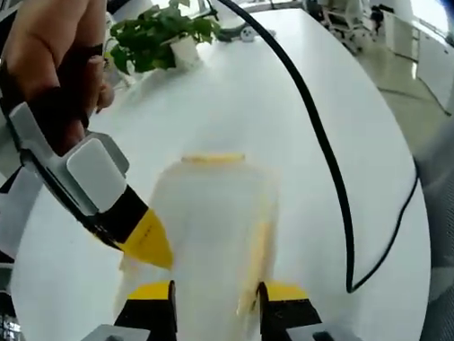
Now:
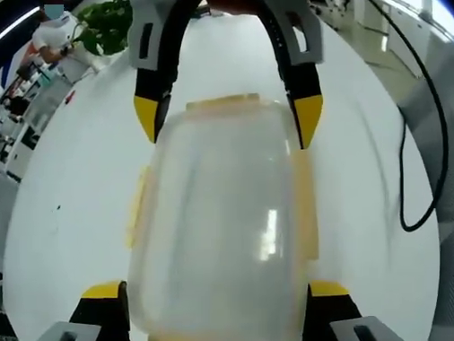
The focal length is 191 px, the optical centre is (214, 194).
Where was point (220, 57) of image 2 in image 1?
[241, 94]
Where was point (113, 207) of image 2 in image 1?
hidden
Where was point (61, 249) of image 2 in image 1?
[75, 257]
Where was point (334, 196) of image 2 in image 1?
[320, 261]
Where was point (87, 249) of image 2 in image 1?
[99, 263]
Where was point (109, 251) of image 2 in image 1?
[117, 271]
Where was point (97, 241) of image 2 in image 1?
[108, 260]
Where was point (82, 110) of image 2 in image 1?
[110, 126]
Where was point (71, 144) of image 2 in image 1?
hidden
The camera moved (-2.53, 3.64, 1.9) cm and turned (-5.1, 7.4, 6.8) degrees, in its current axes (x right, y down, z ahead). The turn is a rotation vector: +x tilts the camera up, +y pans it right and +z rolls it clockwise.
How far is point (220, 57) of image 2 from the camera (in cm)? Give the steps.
In image 1: (241, 94)
Lens distortion: too large to triangulate
Estimated depth ≈ 30.0 cm
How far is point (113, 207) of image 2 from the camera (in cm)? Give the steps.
In image 1: hidden, so can't triangulate
Estimated depth ≈ 22.9 cm
